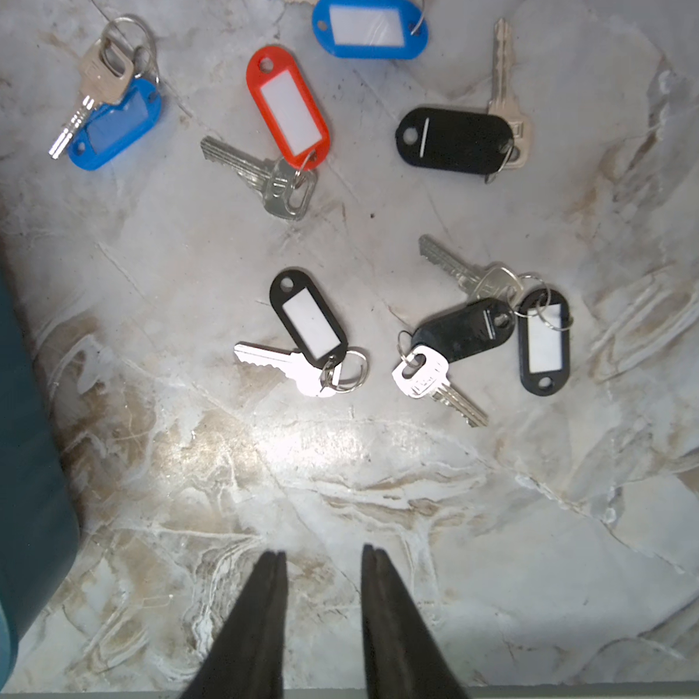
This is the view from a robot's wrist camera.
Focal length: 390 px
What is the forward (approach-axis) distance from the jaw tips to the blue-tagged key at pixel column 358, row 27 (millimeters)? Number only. 123
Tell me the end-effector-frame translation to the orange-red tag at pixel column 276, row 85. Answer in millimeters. left 22, up 106 and forward 130
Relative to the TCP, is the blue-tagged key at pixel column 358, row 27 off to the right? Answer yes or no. yes
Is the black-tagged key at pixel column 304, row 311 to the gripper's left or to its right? left
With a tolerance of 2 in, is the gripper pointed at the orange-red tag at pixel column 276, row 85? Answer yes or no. no
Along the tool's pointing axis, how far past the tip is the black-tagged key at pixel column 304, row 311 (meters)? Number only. 0.109
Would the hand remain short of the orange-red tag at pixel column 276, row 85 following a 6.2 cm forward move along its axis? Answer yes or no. yes
